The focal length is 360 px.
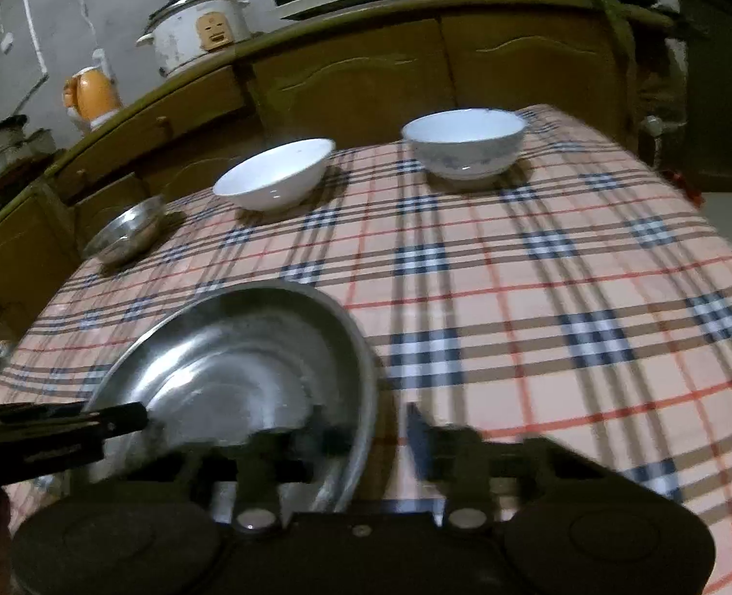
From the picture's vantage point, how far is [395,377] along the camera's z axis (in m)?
0.192

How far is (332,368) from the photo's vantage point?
0.578 ft

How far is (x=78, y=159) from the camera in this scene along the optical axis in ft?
2.355

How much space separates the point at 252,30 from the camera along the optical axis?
0.897m

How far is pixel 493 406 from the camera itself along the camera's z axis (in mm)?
163

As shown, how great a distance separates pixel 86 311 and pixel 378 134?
1.942 ft

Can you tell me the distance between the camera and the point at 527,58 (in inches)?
20.34

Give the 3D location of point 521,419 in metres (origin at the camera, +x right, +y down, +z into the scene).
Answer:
(0.074, 0.056, 0.154)

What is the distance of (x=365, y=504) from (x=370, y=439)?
0.128ft

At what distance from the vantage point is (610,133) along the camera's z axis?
1.862 ft

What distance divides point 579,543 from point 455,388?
13.7 cm

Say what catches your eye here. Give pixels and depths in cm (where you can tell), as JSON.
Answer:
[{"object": "orange kettle", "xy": [90, 96], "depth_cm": 71.4}, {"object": "rice cooker", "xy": [195, 30]}]

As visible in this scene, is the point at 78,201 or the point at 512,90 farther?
the point at 78,201

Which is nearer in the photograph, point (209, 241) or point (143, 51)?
point (209, 241)

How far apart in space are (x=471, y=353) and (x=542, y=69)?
633mm

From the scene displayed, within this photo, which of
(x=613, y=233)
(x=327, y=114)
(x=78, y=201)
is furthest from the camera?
(x=78, y=201)

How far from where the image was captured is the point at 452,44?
528 millimetres

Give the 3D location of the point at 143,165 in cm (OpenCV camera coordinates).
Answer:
(-55.9, -34.7, 74.8)
